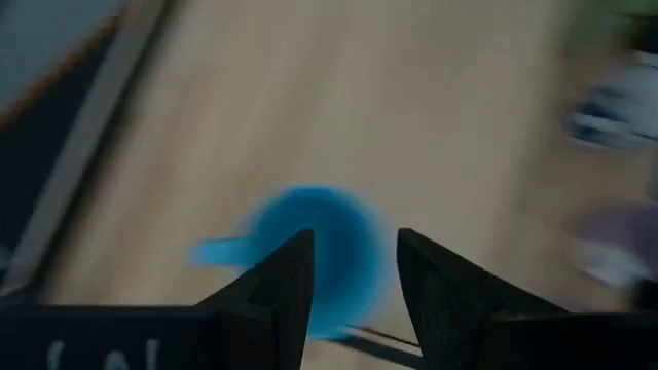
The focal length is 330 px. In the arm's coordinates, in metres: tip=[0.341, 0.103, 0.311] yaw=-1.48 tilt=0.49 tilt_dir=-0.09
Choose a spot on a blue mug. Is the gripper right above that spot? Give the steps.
Blue mug: pixel (321, 209)
Going straight down, the gripper lands at: (334, 240)
Error right in the picture ≈ -0.007 m
Error up in the picture ≈ 0.018 m
Picture right, in the arm's axes = (cos(yaw), sin(yaw)) = (cos(-1.48), sin(-1.48)) = (0.091, -0.996)
Picture up, in the arm's axes = (-sin(yaw), cos(yaw)) = (0.996, 0.091)
Move = error right × picture right + error up × picture up = -0.007 × (0.091, -0.996) + 0.018 × (0.996, 0.091) = (0.017, 0.009) m
New position = tip + move = (0.341, 0.103) + (0.017, 0.009) = (0.358, 0.112) m
Distance to move = √(0.017² + 0.009²) = 0.019 m
Lined up (within 0.02 m)? 0.019 < 0.02, so yes
